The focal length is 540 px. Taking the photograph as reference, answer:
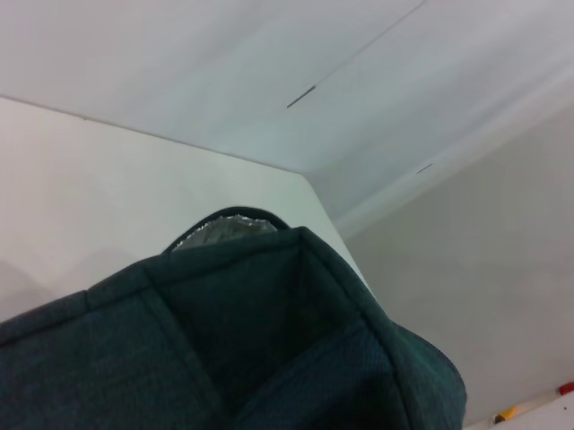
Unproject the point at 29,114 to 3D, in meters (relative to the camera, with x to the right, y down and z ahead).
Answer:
(-0.182, -0.075, 0.399)

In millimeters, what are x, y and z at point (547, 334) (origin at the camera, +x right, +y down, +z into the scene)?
(657, 291, 1363)

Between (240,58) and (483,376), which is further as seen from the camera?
(483,376)

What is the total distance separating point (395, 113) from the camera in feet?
2.678

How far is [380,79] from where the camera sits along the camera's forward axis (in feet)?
2.229

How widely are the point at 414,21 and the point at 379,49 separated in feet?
0.150

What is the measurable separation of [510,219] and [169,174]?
3.514 feet

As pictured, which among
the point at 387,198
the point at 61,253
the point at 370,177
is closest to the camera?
the point at 61,253

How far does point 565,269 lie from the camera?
4.397ft

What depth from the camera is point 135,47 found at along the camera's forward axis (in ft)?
1.334

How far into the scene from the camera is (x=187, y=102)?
20.10 inches

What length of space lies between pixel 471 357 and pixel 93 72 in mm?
1234

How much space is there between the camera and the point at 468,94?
2.969 feet

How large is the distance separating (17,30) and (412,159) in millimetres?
855

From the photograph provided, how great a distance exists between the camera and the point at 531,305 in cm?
135.8

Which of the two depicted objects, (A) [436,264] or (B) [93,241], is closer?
(B) [93,241]

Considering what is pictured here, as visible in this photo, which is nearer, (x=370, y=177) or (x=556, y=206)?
(x=370, y=177)

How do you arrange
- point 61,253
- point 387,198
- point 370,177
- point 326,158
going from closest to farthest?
point 61,253, point 326,158, point 370,177, point 387,198

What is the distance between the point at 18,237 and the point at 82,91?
14.5 centimetres

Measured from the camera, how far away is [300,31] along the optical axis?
496mm

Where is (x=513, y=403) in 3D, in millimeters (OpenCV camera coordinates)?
(578, 467, 1376)

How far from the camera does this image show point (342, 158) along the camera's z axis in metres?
0.885

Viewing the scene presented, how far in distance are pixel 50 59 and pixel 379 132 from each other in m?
0.577
